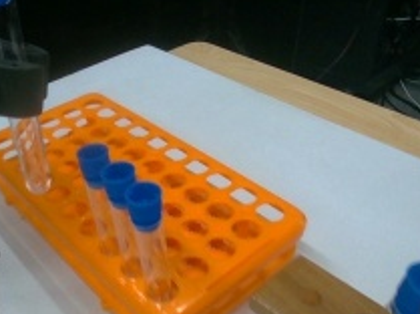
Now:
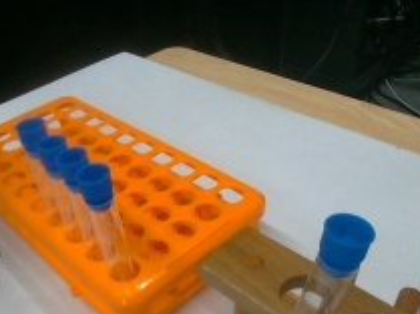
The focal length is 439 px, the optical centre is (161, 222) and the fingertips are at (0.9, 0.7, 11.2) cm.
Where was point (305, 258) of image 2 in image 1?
[366, 296]
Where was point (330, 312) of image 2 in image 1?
out of view
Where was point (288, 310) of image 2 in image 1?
out of view
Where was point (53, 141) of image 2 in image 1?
[94, 151]
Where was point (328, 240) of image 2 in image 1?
[407, 289]
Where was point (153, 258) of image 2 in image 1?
[191, 276]
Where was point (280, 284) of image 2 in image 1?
out of view
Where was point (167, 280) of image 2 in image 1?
[207, 303]
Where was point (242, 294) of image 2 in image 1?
out of view
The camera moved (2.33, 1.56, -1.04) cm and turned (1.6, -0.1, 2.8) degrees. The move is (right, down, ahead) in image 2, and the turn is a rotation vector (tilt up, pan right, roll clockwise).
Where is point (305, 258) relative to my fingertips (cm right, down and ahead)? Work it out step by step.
Match in image 1: (366, 296)
Lens distortion: small
Corrected for the turn = (366, 296) rotated by (-1.6, 0.1, -2.8) degrees = (372, 299)
Shift in x = 372 - 305 = 67 px
Pixels from centre = 372 - 161 = 211 px
Depth = (focal length * move right - pixels from centre * move ahead) / shift = (439 * 2.33 - 211 * (-1.04)) / 67 = (1022.87 - (-219.44)) / 67 = 1242.31 / 67 = 18.5 cm
Right of the camera = (x - centre x) * depth / focal length = (305 - 161) * 18.5 / 439 = 6.1 cm
Down from the camera = (y - centre y) * depth / focal length = (258 - 222) * 18.5 / 439 = 1.5 cm
Offset = (right, down, depth) - fingertips = (6.1, 1.5, 18.5) - (0.9, 0.7, 11.2) = (5.2, 0.8, 7.3) cm
Would closing now pinch that exact spot? no
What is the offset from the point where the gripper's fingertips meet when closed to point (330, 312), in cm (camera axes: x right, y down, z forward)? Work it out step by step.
Match in image 1: out of view, so can't triangulate
Depth ≈ 16.6 cm
Right of the camera = (x - centre x) * depth / focal length = (330 - 161) * 16.6 / 439 = 6.4 cm
Down from the camera = (y - centre y) * depth / focal length = (312 - 222) * 16.6 / 439 = 3.4 cm
Offset = (right, down, depth) - fingertips = (6.4, 3.4, 16.6) - (0.9, 0.7, 11.2) = (5.5, 2.7, 5.4) cm
Would closing now pinch that exact spot? no
